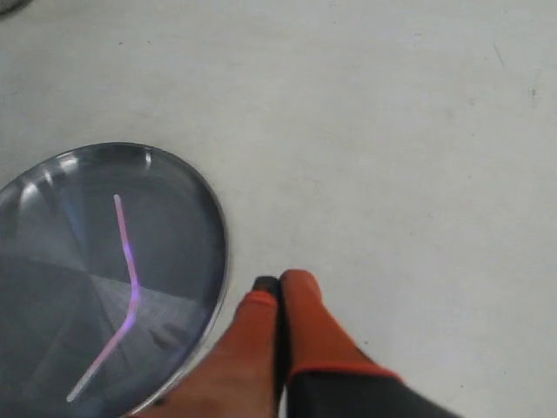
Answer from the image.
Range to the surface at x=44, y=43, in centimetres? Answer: 49.5
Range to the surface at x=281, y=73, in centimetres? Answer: 48.3
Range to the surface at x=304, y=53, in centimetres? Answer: 49.4
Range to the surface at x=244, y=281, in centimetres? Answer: 37.0
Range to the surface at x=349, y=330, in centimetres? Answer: 34.6
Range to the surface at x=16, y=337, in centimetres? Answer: 35.0
